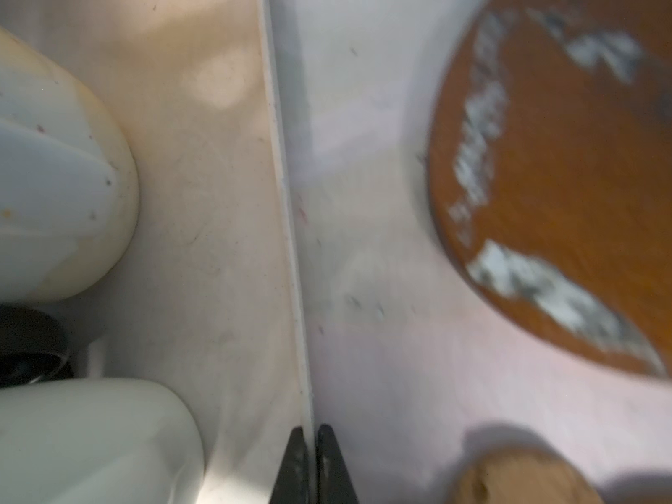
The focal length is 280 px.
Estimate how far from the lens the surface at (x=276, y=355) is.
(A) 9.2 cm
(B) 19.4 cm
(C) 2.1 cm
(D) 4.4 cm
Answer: A
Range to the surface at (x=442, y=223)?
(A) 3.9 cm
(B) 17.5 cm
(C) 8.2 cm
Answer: C
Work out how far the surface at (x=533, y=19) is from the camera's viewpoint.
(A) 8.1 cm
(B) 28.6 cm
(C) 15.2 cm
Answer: A
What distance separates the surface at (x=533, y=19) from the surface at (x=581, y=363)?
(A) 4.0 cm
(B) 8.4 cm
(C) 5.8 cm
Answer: B
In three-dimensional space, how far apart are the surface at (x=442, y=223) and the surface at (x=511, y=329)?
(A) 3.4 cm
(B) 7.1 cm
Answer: A
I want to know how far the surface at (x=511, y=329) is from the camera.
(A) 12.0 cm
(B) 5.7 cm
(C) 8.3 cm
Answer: C
